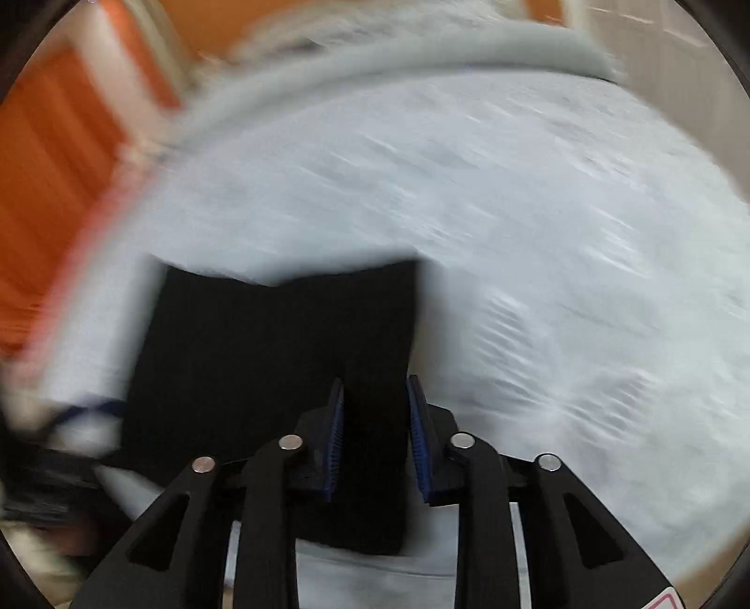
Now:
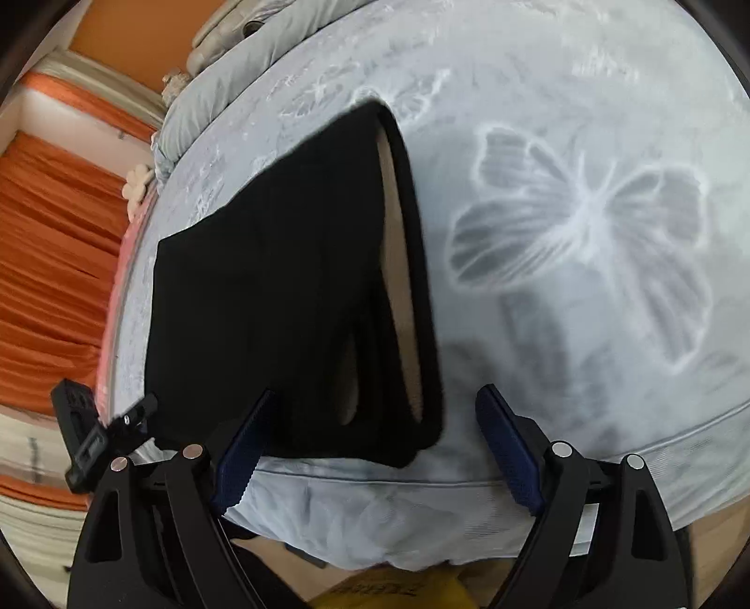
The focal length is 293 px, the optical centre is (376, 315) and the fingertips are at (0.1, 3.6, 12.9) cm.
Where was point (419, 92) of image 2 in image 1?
[441, 221]
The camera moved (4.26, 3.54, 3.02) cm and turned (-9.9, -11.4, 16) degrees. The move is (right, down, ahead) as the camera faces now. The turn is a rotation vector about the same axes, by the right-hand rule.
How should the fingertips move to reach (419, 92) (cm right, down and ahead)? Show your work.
In image 1: (441, 221)
Lens distortion: too large to triangulate
Depth by eye ≈ 18.3 cm
Right of the camera ≈ 3.4 cm
Down from the camera ≈ -18.0 cm
From the fingertips = (right, down, depth) − fingertips = (3.4, -18.0, 18.3) − (0.1, 3.6, 12.9) = (3.3, -21.6, 5.4) cm
Would the fingertips close on that exact spot? no
